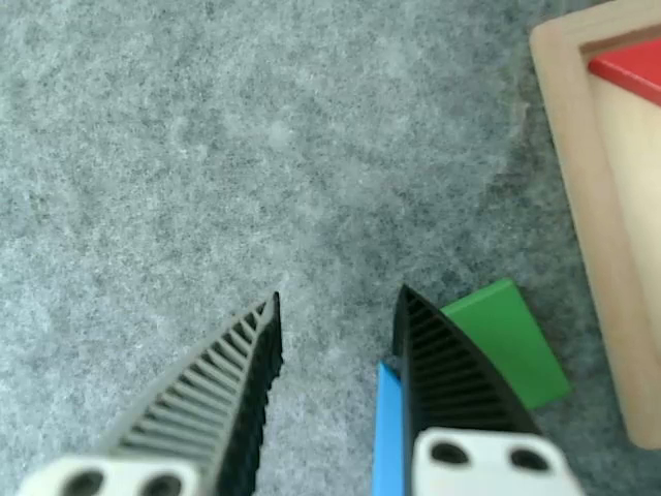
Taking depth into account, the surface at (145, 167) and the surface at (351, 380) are 99 millimeters apart.
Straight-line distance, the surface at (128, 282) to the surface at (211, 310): 32 millimeters.
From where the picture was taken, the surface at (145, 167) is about 160 millimeters away.
